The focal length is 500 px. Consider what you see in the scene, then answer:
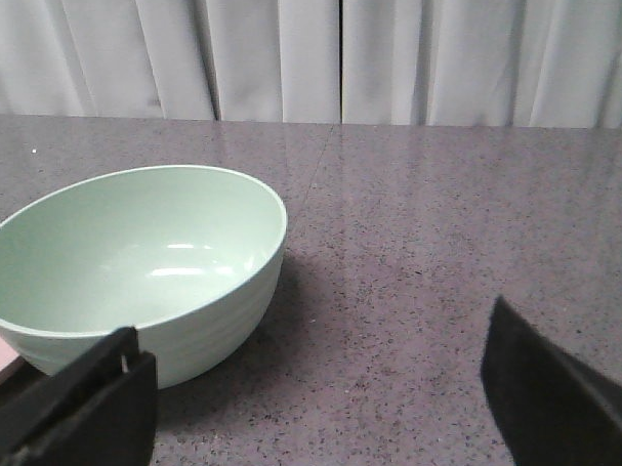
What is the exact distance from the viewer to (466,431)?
12.12 inches

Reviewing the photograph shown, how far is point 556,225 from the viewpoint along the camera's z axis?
494 mm

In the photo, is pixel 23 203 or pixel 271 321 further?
pixel 23 203

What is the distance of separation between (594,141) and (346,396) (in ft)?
1.716

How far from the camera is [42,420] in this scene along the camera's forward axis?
0.251 ft

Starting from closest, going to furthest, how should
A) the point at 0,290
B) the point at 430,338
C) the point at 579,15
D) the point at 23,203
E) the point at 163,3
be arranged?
the point at 0,290, the point at 430,338, the point at 23,203, the point at 579,15, the point at 163,3

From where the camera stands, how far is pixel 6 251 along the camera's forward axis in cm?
33.8

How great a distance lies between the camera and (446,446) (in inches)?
11.80

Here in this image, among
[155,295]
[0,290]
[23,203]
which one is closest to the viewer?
[0,290]

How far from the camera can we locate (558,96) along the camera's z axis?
0.680 metres

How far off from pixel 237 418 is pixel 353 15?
53.8 centimetres

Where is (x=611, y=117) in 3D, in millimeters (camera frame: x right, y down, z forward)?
(406, -157, 691)

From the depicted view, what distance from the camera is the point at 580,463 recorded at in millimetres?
79

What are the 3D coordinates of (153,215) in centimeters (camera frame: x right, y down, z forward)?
(-13.1, -1.5, 41.9)

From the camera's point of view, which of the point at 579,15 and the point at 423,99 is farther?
the point at 423,99

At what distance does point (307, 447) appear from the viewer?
0.991 feet

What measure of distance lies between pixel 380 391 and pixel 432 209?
24.8cm

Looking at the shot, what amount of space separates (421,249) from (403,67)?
0.325 m

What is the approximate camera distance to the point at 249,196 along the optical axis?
388 mm

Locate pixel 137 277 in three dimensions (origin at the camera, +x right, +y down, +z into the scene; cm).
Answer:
(-14.2, 3.6, 41.5)

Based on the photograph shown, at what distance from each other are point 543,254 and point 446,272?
0.094m

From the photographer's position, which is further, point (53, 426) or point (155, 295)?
point (155, 295)

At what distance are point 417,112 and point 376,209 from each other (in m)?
0.254
